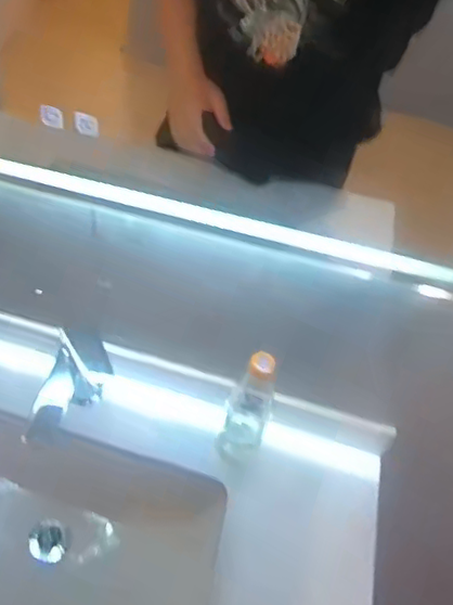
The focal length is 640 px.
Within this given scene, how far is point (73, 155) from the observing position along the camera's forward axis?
47.06 inches

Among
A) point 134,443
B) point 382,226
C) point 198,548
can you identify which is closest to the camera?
point 198,548

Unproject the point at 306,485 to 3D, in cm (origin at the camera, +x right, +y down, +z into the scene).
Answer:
(9.4, 21.9, 85.5)

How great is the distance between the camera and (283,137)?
1.10 m

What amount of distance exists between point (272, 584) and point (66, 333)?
367 millimetres

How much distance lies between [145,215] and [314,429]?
1.271 ft

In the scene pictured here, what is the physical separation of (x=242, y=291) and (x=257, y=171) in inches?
17.25

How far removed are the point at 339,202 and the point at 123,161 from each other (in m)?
0.42

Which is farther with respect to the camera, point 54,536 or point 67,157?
point 67,157

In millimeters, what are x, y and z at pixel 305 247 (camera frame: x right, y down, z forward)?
(81, -60, 682)

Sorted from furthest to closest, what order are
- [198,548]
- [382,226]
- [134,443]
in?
1. [382,226]
2. [134,443]
3. [198,548]

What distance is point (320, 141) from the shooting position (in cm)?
108.2

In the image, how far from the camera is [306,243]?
26.86 inches

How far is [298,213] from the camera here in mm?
1160

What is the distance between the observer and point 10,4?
226.9 cm

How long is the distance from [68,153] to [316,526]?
2.528ft

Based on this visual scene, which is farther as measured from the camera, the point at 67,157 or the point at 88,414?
the point at 67,157

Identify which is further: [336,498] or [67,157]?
[67,157]

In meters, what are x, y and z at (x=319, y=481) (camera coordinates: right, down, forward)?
(0.111, 0.216, 0.858)

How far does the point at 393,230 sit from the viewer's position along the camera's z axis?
110.0cm

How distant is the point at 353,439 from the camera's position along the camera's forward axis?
0.90 meters

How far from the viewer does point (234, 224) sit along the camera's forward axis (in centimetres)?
69.8

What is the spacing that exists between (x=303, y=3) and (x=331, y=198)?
39.9 cm
